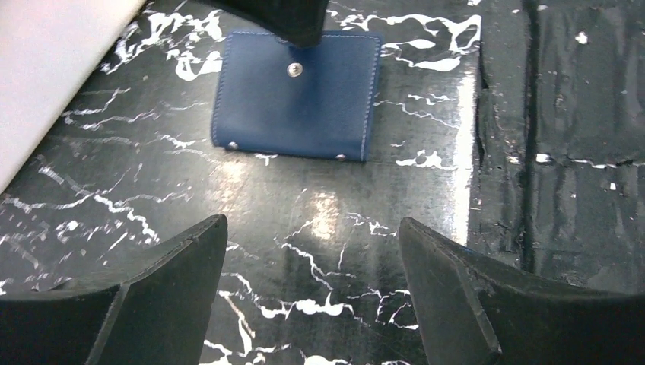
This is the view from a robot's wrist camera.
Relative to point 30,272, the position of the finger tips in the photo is higher.
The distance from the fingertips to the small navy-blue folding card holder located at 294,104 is 90 mm.
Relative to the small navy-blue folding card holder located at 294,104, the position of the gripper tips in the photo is lower.
